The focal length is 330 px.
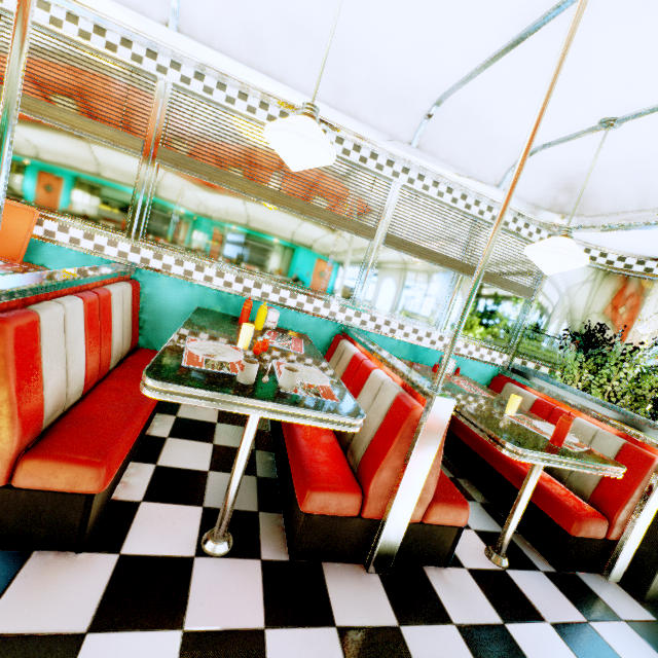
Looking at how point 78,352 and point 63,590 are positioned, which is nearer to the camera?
point 63,590

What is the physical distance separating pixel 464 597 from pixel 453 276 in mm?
2666

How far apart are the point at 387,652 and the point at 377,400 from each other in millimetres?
1159

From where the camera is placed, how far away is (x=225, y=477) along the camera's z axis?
224 cm

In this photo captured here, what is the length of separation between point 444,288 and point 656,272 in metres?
2.18

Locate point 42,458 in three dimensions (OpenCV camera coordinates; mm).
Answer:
(-1181, 532, 1357)

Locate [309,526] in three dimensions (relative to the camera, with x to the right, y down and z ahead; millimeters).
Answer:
(-101, 1055, 1754)

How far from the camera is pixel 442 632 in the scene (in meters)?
1.64

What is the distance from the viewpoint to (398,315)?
3.39m

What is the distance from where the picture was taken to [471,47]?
205 cm

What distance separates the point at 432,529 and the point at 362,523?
0.47 meters

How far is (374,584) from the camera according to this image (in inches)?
70.4

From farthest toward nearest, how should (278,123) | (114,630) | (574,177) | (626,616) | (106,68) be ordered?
1. (574,177)
2. (106,68)
3. (626,616)
4. (278,123)
5. (114,630)

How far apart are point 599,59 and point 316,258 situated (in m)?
2.22

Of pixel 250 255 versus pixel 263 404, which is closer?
pixel 263 404

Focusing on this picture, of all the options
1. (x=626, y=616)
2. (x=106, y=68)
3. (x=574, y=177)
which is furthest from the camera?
(x=574, y=177)

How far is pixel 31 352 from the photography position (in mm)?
1349

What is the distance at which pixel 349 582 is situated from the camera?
69.0 inches

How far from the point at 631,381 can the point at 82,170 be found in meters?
4.92

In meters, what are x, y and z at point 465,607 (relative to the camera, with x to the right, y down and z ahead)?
(0.76, 1.54, 1.83)

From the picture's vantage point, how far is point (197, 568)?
1573 mm

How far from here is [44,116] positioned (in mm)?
2311

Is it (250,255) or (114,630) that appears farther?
(250,255)
